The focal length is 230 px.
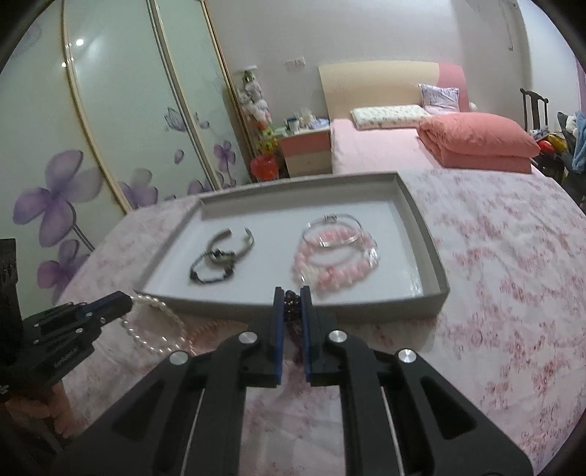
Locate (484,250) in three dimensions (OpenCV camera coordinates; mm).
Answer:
(213, 12, 182)

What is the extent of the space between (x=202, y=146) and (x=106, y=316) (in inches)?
62.06

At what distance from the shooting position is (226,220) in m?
0.35

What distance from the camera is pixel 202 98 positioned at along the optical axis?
1421mm

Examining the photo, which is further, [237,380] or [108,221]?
[108,221]

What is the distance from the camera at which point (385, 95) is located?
5.274 feet

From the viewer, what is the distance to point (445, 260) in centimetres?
19.1

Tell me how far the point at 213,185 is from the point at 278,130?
2.689ft

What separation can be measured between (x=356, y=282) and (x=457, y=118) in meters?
1.24

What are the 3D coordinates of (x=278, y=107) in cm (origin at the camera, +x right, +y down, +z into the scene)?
(-13.8, -129.3, 193.7)

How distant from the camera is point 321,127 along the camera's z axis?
1.75 metres

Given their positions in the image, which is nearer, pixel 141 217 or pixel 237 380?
pixel 237 380

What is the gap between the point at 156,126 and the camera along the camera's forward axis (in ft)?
3.44

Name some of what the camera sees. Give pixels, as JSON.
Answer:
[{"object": "thin silver bangle", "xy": [335, 231]}, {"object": "dark beaded bracelet", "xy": [291, 304]}]

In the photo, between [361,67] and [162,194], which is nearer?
[162,194]

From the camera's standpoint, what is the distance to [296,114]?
6.421 ft

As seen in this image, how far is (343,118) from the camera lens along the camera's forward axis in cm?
184.7

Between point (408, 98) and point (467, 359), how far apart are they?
86.85 inches
